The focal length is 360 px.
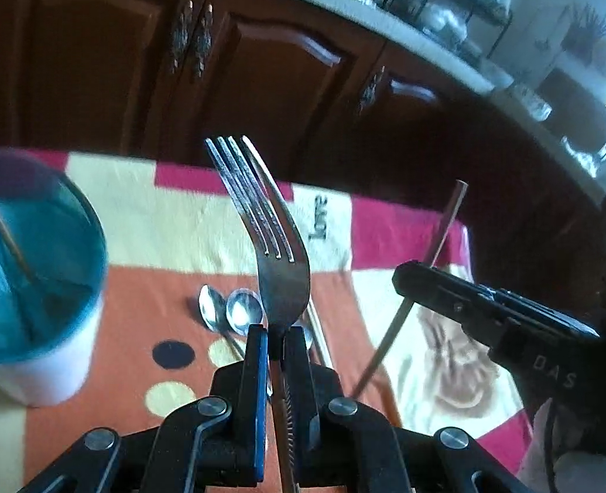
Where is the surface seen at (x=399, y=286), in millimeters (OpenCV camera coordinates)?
(50, 20, 182)

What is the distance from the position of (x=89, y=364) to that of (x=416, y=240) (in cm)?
44.9

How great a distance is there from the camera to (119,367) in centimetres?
24.9

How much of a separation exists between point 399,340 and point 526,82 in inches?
56.73

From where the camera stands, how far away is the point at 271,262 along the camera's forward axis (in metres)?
0.124

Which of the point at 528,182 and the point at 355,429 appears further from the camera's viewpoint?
the point at 528,182

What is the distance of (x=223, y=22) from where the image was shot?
1.885 feet

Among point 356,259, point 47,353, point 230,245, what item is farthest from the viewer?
point 356,259

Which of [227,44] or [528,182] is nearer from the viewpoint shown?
[227,44]

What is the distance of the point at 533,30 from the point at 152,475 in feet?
5.930

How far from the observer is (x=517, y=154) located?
0.802 meters

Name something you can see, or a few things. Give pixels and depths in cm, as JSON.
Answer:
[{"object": "cup", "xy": [3, 232], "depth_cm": 16.7}, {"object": "fork", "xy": [271, 243], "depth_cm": 12.4}]

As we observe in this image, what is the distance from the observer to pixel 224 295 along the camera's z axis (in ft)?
1.130

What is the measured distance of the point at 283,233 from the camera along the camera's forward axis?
4.85 inches

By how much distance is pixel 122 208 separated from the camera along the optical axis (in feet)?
1.043

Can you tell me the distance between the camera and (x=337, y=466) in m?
0.068

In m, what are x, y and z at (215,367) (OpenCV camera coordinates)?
(-0.074, 0.103, 0.290)

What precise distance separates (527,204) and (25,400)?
990 millimetres
